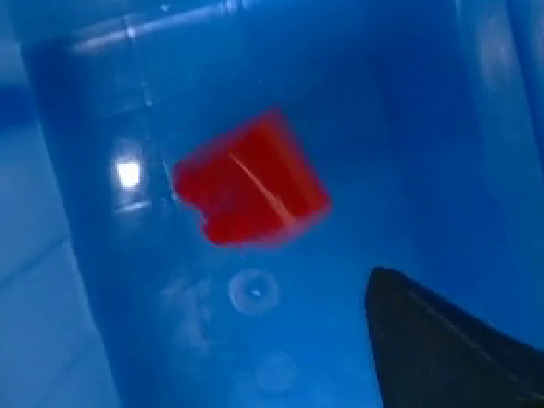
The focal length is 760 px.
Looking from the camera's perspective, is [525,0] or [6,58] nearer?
[525,0]

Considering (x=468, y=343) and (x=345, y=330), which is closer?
(x=468, y=343)

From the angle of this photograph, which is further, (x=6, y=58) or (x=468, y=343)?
(x=6, y=58)

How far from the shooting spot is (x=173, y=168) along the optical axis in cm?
27.8

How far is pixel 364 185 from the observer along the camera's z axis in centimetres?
28.0

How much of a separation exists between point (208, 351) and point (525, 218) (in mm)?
153

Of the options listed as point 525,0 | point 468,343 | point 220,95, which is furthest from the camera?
point 220,95

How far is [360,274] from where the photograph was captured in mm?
285

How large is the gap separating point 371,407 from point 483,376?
0.670 ft

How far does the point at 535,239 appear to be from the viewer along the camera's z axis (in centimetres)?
17.0

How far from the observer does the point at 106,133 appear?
0.28 m

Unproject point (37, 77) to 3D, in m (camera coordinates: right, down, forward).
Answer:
(-0.087, -0.047, 0.271)

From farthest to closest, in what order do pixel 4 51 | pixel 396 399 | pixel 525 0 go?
pixel 4 51
pixel 525 0
pixel 396 399

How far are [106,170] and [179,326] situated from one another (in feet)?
0.21

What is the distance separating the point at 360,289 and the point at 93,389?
0.342 feet

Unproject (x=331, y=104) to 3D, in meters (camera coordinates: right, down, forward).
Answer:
(0.021, -0.036, 0.276)

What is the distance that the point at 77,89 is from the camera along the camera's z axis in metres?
0.27

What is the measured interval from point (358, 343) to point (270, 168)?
7.7 centimetres

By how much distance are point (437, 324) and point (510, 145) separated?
0.07 meters

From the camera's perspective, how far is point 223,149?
10.45 inches

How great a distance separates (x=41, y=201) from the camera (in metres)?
0.26

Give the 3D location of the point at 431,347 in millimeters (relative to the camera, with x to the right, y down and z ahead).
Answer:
(23, 21, 116)

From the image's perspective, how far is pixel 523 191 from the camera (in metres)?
0.17
